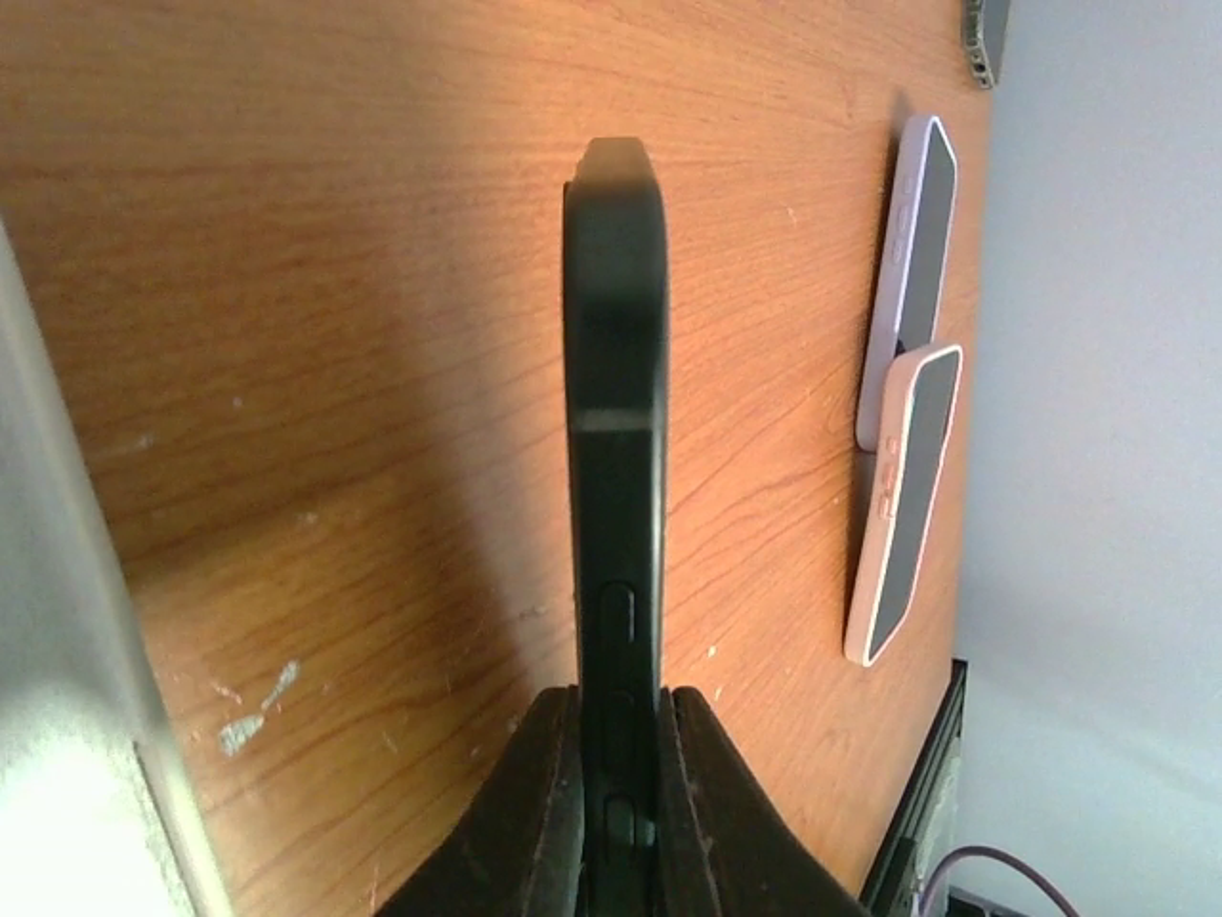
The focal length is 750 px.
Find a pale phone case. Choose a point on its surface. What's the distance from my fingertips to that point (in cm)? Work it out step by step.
Where the fingertips would meet: at (615, 734), depth ≈ 9.5 cm
Pale phone case: at (905, 371), depth ≈ 30.8 cm
Forward = object depth − fingertip depth = 30.8 − 9.5 = 21.3 cm
Right of the fingertips ≈ 12.3 cm
Down from the fingertips ≈ -7.2 cm
Straight-line distance = √(forward² + right² + down²) = √(21.3² + 12.3² + (-7.2)²) = 25.6 cm
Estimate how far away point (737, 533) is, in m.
0.24
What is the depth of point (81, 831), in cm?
8.9
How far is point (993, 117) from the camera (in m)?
0.55
